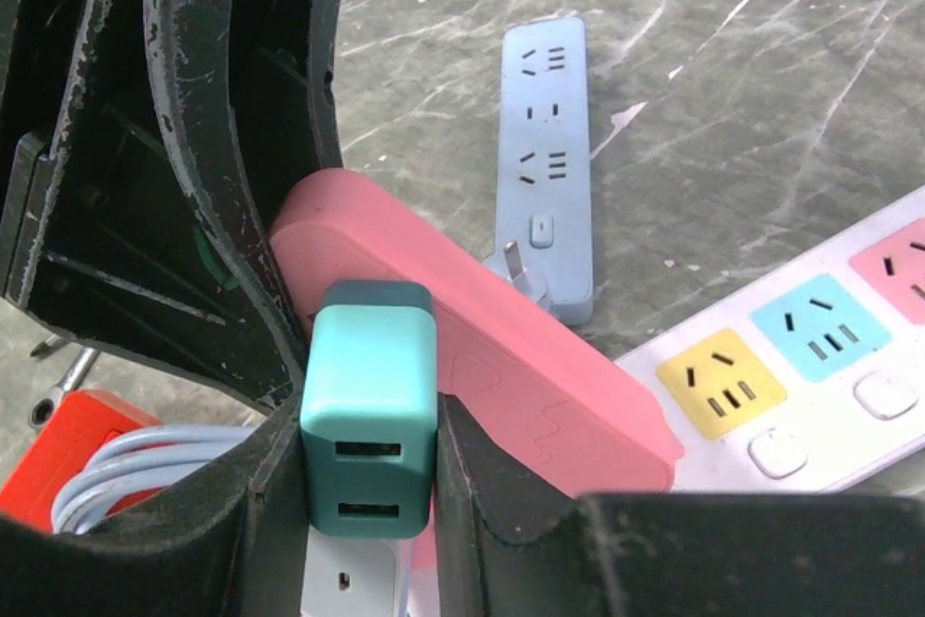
**What's the z-distance of the white power strip located at (836, 367) from the camera, in inches? Leave out the unit.**
8.8

**I need the width of the plug located at (367, 419). Give it in inches. Leave out the unit.**
1.0

**Who is nearer to the camera, the light blue power strip located at (542, 220) or the plug located at (367, 419)?**
plug

**The plug located at (367, 419) — real length, in inches? Leave out the unit.**
2.2

